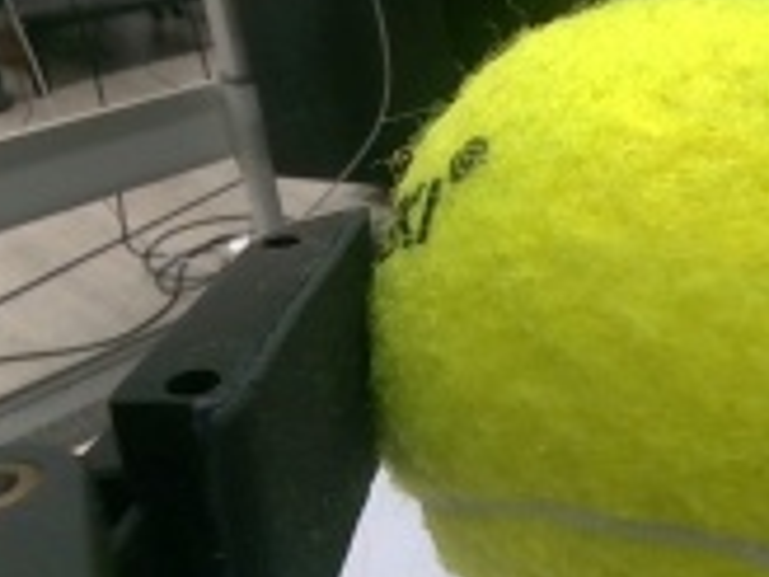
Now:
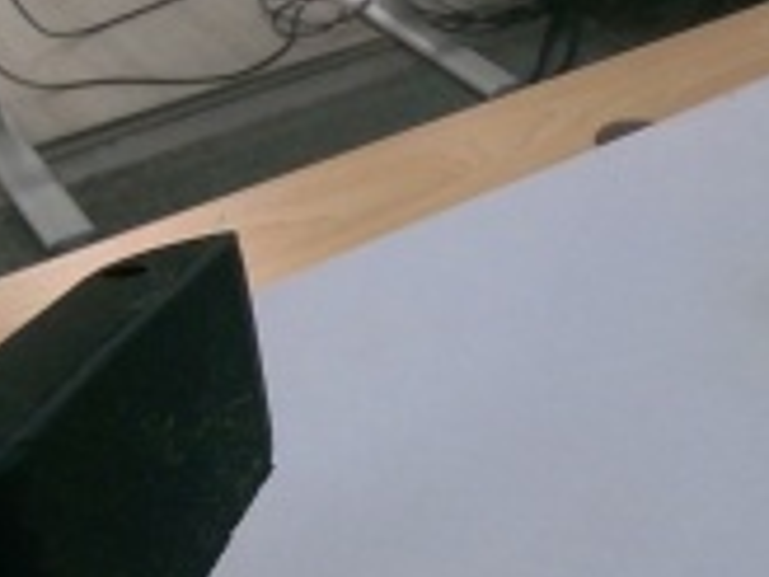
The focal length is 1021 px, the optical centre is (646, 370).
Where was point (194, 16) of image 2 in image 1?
[77, 286]
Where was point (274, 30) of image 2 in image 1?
[158, 288]
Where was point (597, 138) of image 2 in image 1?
hidden
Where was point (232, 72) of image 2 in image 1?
[115, 335]
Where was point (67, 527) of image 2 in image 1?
on the gripper
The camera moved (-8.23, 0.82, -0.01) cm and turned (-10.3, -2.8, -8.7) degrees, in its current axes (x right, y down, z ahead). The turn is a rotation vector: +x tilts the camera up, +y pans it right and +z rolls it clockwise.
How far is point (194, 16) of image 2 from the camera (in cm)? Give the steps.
Same point in image 1: (77, 286)
Lens distortion: small
Without the rotation = (77, 286) rotated by (10.3, 2.8, 8.7) degrees = (153, 18)
Shift in x = 153 - 194 = -41 px
Pixels from centre = 153 - 646 = -493 px
Depth = (focal length * move right - pixels from centre * move ahead) / shift = (1021 * (-8.23) - (-493) * (-0.01)) / (-41) = (-8402.83 - 4.93) / (-41) = -8407.76 / (-41) = 205.1 cm
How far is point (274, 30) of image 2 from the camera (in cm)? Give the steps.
Same point in image 1: (158, 288)
Lens distortion: small
Without the rotation = (158, 288) rotated by (10.3, 2.8, 8.7) degrees = (233, 32)
Shift in x = 233 - 274 = -41 px
Pixels from centre = 233 - 646 = -413 px
Depth = (focal length * move right - pixels from centre * move ahead) / shift = (1021 * (-8.23) - (-413) * (-0.01)) / (-41) = (-8402.83 - 4.13) / (-41) = -8406.96 / (-41) = 205.0 cm
